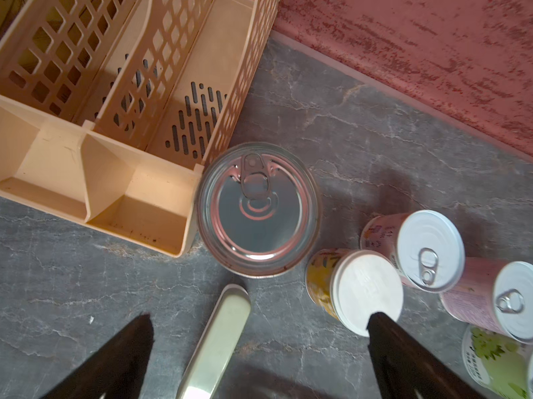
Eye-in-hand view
To aim the arm at the blue can at pixel (256,207), jog it 0.1 inches left and 0.5 inches up.
The side offset from the fingertips to the yellow can at pixel (357,283) works out to 3.3 inches right.
The blue can at pixel (256,207) lies ahead of the gripper tips, along the gripper axis, by 2.8 inches.
Depth-wise, along the approach, the yellow can at pixel (357,283) lies in front of the fingers by 3.0 inches.
